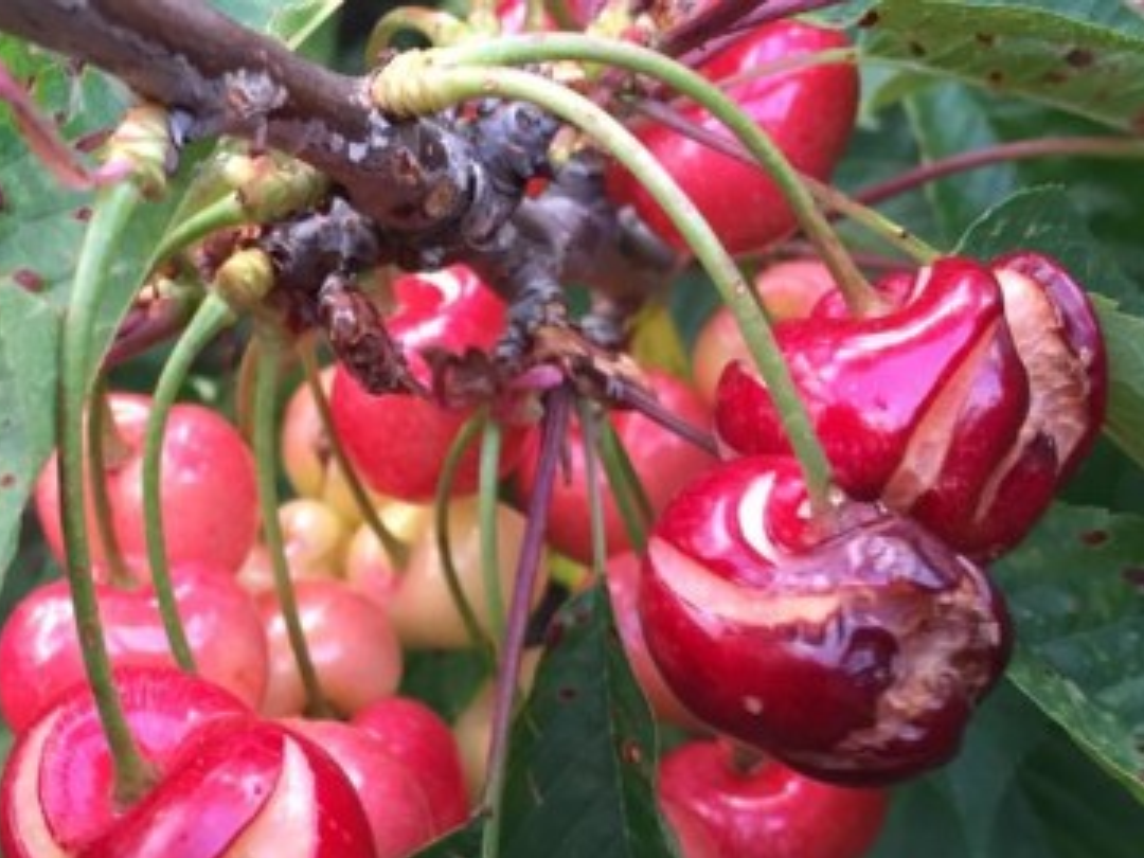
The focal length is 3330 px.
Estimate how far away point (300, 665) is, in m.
0.273
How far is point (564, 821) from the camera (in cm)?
26.6
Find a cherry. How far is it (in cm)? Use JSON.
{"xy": [945, 395], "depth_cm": 22.7}
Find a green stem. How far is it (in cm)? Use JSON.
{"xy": [77, 481], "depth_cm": 21.9}
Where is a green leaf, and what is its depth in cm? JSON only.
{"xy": [11, 293], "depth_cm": 20.9}
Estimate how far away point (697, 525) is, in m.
0.232
